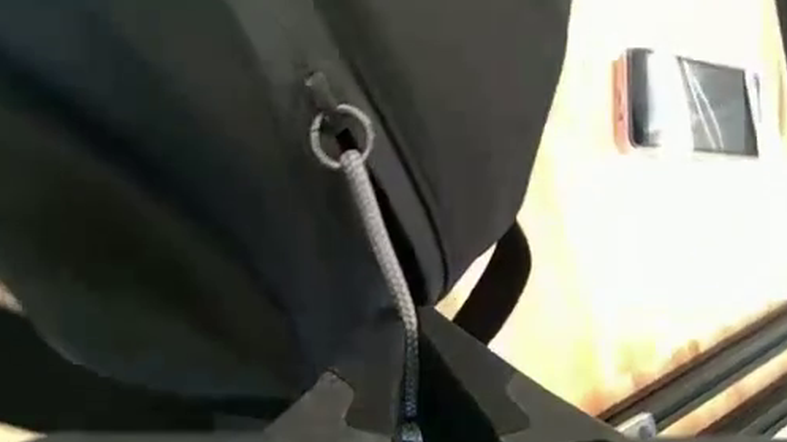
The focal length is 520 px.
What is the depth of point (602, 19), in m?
0.342
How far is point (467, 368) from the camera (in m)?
0.075
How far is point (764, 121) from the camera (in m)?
0.407
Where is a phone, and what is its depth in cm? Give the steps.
Pixel: (686, 100)
Edge pixels: (684, 147), (689, 58)
Size in the image = sqrt((689 - 684)^2 + (147 - 58)^2) = 89 px
Physical size ≈ 6.6 cm
Depth = focal length * physical size / size in the image = 520 * 6.6 / 89 = 38.6 cm
